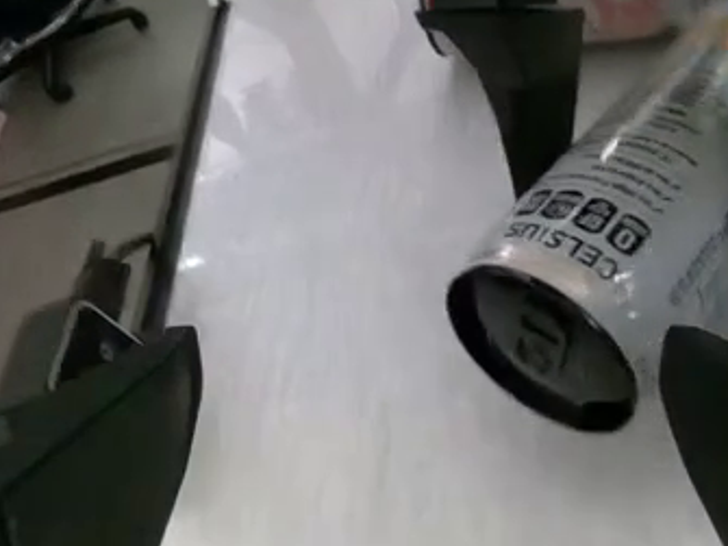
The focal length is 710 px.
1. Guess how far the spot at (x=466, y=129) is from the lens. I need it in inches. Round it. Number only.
13
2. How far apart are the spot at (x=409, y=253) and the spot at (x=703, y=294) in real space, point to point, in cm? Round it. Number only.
13
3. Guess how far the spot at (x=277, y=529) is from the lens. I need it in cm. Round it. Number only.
24
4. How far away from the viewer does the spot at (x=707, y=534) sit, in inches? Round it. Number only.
7
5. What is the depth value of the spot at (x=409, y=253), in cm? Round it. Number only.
29
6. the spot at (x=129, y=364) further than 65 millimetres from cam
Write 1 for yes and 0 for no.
1
